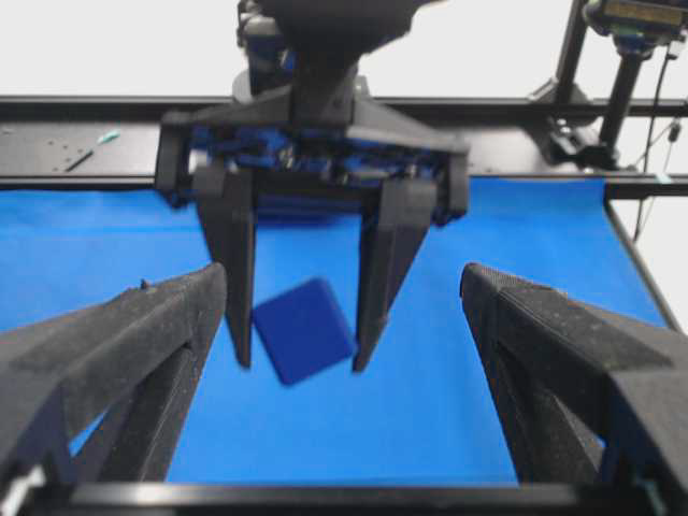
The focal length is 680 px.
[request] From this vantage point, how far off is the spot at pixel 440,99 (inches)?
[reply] 31.7
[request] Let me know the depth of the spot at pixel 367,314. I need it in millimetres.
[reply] 279
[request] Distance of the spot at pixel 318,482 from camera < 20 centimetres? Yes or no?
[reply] no
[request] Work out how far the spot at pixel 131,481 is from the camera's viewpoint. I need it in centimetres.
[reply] 12.2
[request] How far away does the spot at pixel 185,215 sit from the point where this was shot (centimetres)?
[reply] 64.6
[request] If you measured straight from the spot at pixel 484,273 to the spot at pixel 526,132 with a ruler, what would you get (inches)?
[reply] 26.6
